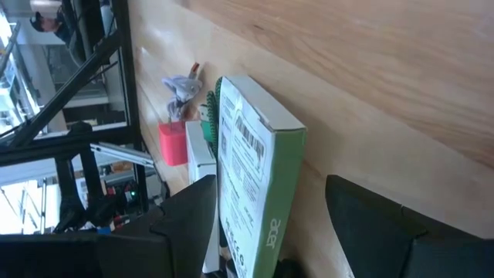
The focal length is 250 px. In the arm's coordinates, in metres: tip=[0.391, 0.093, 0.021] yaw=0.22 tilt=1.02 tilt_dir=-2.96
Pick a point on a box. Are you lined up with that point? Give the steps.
Box: pixel (261, 130)
Spot straight below the gripper: (271, 183)
Gap right in the picture ≈ -0.007 m
Gap up in the picture ≈ 0.022 m
Picture right, in the arm's axes = (cos(yaw), sin(yaw)) = (cos(0.22), sin(0.22)) = (0.976, 0.218)
Picture up, in the arm's axes = (-sin(yaw), cos(yaw)) = (-0.218, 0.976)
Move = gap right × picture right + gap up × picture up = -0.007 × (0.976, 0.218) + 0.022 × (-0.218, 0.976) = (-0.012, 0.020) m
New position = tip + move = (0.391, 0.093) + (-0.012, 0.020) = (0.379, 0.113) m
Distance to move = √((-0.012)² + 0.020²) = 0.023 m
Lined up (within 0.02 m)? 0.023 ≥ 0.02, so no
